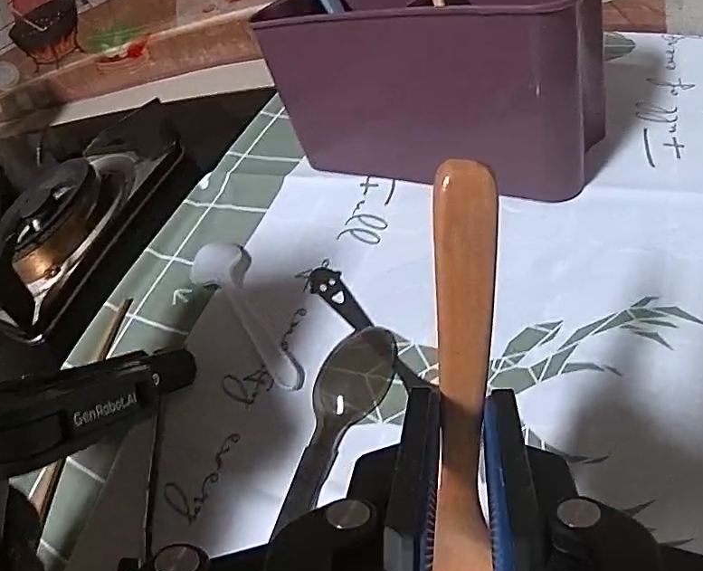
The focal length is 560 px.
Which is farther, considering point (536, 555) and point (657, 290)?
point (657, 290)

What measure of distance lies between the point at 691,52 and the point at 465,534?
0.37m

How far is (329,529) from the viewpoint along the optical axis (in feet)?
0.25

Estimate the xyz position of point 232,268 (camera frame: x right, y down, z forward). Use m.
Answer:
(-0.069, -0.009, 0.317)

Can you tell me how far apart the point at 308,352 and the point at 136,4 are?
1.745ft

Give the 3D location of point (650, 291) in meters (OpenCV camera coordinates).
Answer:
(0.128, 0.004, 0.215)

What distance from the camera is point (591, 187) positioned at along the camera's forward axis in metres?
0.27

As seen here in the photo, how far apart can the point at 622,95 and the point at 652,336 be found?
0.19m

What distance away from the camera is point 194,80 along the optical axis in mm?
574

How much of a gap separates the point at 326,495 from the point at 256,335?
0.326 feet

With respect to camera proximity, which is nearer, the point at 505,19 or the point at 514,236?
the point at 505,19

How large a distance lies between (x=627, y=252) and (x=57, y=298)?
0.36 metres

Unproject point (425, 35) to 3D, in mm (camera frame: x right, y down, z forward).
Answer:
(30, -113, 234)

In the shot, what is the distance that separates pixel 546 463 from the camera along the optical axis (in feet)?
0.29

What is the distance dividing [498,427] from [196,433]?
0.19m

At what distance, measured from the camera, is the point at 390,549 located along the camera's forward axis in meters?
0.07

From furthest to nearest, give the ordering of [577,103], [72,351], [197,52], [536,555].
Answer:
[197,52]
[72,351]
[577,103]
[536,555]

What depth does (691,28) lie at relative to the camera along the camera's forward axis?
1.076ft

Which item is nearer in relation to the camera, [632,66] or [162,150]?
[632,66]

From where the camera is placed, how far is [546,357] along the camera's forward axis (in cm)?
21.5

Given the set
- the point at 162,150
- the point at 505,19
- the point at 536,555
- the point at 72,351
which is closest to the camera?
the point at 536,555

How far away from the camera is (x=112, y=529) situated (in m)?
0.23

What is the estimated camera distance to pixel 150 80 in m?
0.64
